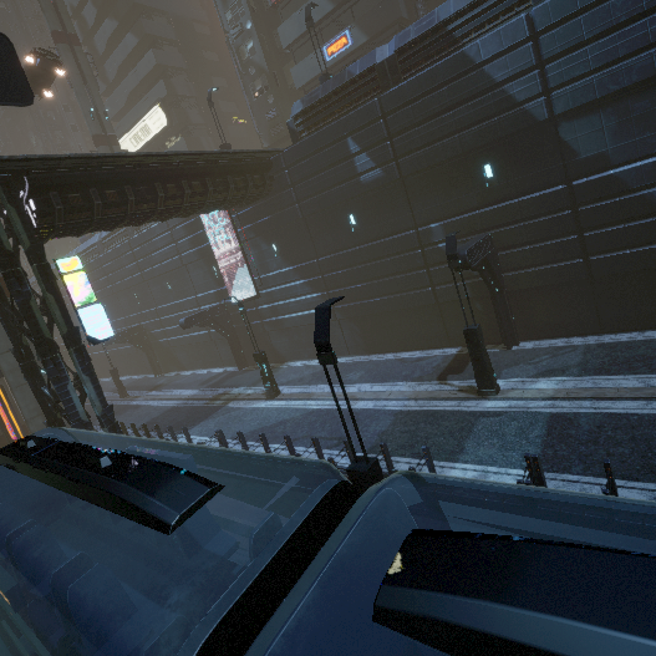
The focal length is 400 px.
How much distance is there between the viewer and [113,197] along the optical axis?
14449mm

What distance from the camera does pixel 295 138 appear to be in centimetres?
2035

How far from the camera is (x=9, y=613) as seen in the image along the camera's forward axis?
204 inches

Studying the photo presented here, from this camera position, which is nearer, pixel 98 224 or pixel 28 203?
pixel 28 203

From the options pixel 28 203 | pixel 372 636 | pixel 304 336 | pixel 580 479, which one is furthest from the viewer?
pixel 304 336

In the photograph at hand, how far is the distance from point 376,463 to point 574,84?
560 inches

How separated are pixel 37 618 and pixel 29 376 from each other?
32.8 ft

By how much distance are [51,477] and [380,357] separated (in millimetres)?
17571

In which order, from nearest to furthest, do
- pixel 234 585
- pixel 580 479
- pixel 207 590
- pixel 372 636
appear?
pixel 234 585 → pixel 372 636 → pixel 207 590 → pixel 580 479

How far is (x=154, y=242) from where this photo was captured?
2979 centimetres

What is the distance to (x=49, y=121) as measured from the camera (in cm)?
5847

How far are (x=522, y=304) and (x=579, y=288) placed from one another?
2121 millimetres

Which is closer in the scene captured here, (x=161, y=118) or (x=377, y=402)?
(x=377, y=402)

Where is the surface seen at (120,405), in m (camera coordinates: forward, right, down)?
(29.70, -15.70, 5.73)

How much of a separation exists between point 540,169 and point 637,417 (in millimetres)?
9248

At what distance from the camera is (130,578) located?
5770 millimetres

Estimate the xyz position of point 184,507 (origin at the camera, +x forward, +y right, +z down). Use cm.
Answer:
(342, -122, 151)

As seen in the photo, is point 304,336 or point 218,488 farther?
point 304,336

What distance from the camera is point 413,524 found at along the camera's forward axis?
3.58 m

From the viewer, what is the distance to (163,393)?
94.6ft

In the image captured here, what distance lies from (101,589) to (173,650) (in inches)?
58.3

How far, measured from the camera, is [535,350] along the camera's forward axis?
1638 centimetres

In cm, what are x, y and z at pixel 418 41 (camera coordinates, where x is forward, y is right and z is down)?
(1573, 367, -1168)
